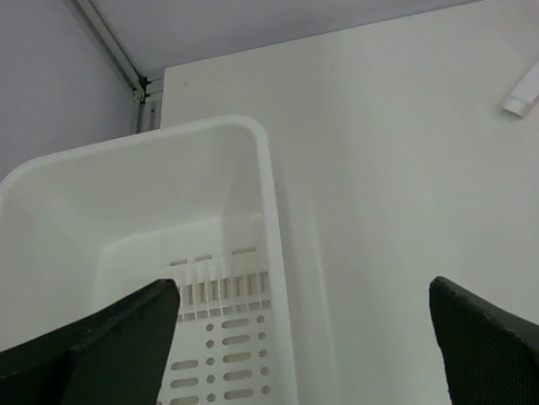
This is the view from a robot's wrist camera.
How far to go forward till I'm level with the white bin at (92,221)?
[1] 18 centimetres [2] 25 centimetres
[2]

Quick one: is the white bin leftward of the tool tip?
[1] No [2] Yes
[2]

